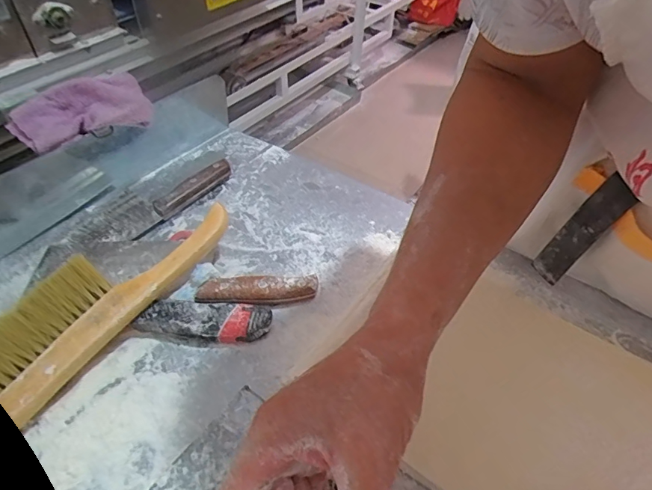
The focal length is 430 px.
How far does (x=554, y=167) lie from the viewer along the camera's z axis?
1.097 feet

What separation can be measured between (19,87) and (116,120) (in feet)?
2.53

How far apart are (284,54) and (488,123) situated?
2.37 m

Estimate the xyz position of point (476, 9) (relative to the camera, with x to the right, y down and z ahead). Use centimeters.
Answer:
(10.5, -16.4, 30.2)

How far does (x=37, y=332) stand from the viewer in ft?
1.25

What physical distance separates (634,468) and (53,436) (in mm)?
466

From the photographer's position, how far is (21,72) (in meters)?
1.05

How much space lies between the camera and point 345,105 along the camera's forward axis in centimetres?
259.2

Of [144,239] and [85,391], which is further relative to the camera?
[144,239]

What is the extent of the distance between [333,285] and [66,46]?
1076 mm

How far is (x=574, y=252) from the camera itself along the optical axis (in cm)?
40.8

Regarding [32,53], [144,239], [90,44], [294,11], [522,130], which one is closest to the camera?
[522,130]

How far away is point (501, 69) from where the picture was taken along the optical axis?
319 millimetres

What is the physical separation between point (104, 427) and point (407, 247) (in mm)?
290

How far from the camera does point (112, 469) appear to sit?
337 mm

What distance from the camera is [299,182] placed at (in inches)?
24.00

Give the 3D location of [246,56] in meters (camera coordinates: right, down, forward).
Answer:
(-0.427, -1.011, 2.313)

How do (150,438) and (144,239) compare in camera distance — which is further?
(144,239)

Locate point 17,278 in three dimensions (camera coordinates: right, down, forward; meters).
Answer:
(-0.332, 0.036, 0.460)

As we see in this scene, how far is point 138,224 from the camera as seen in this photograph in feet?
1.72

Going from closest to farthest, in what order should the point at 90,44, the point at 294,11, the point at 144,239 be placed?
the point at 144,239 < the point at 90,44 < the point at 294,11

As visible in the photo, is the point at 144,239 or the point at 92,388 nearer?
the point at 92,388

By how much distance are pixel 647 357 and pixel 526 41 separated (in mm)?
343
